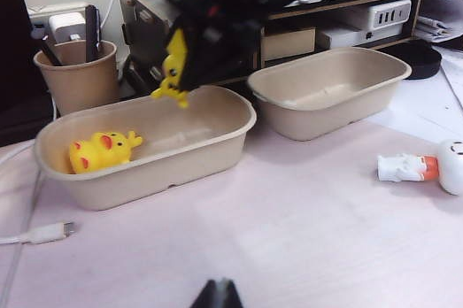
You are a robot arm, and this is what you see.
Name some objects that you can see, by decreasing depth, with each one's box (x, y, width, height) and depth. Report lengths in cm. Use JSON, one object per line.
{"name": "black round lid", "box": [380, 41, 62, 39], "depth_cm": 54.6}
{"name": "white power strip", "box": [27, 2, 62, 31], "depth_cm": 49.5}
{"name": "beige plastic tray", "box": [248, 48, 164, 93], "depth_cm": 49.4}
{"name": "beige plastic tray", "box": [35, 86, 221, 124], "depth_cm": 41.6}
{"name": "black pen", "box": [85, 4, 15, 58], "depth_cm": 40.7}
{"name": "brown paper cup", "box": [34, 41, 86, 74], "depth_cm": 37.2}
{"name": "black pen", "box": [31, 28, 32, 38], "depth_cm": 35.3}

